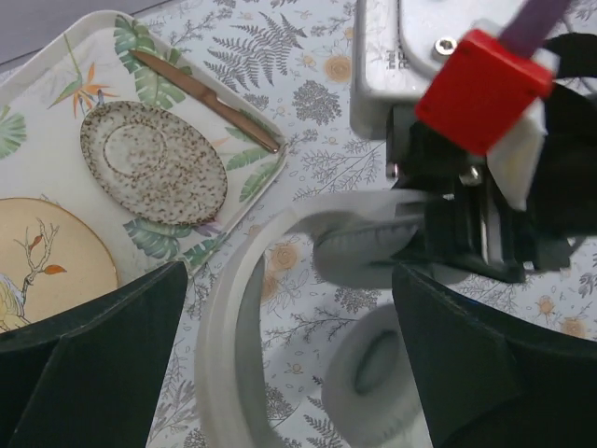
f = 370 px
Of the wooden plate at column 47, row 266 and the brown knife at column 205, row 89, the one sitting further away is the brown knife.
Of the headband at column 229, row 327 and the leaf-print tray at column 56, row 65, the one sitting further away is the leaf-print tray.
Of the speckled plate at column 154, row 163 and the spot at pixel column 132, row 346, the one sitting further away is the speckled plate at column 154, row 163.
